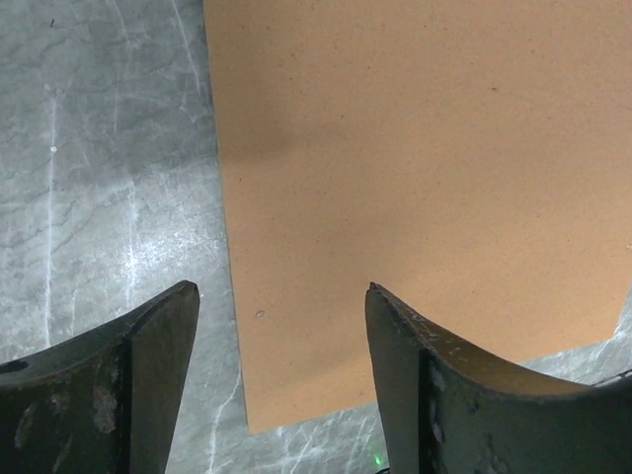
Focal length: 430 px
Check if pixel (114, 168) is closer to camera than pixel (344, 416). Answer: yes
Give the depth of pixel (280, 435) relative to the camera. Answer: 29.0 cm, roughly.
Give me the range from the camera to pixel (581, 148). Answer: Somewhere near 27.3 cm.
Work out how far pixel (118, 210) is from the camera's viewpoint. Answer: I'd say 19.8 cm.
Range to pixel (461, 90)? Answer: I'd say 23.1 cm.
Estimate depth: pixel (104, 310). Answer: 21.4 cm.
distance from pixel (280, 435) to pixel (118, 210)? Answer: About 18.9 cm apart.
